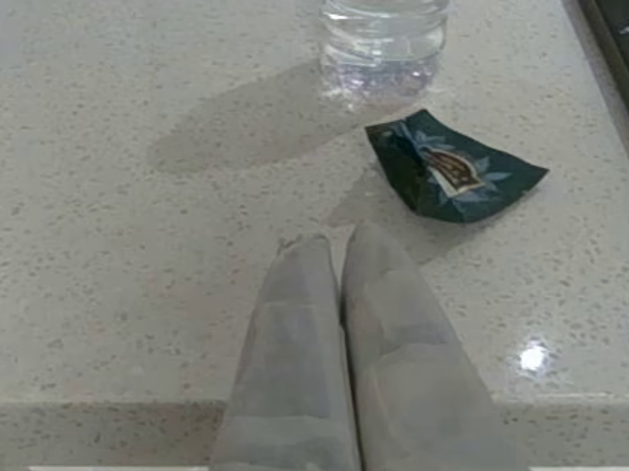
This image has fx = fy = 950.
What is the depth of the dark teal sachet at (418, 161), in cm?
42.2
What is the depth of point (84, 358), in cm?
35.2
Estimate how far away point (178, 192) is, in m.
0.424
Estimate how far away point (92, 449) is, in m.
0.344
